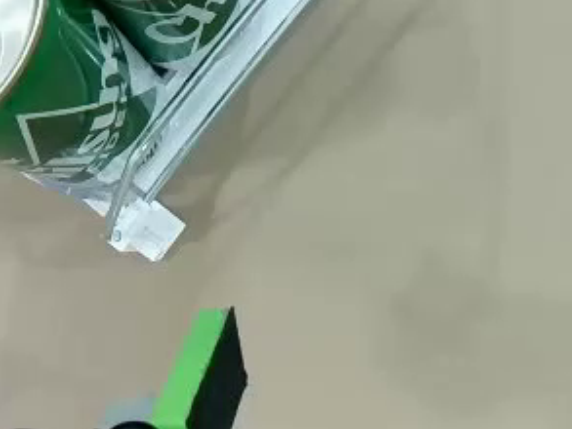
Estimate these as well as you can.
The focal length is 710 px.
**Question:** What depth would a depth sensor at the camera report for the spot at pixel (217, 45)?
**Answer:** 24.3 cm

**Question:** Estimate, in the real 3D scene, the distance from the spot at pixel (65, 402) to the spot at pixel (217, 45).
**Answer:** 15.0 cm

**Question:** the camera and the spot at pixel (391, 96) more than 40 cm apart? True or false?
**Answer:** False

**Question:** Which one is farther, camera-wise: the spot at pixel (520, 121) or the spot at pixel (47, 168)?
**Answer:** The spot at pixel (520, 121)

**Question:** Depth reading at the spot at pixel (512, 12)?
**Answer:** 26.2 cm

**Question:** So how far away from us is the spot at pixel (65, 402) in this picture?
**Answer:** 26.5 cm

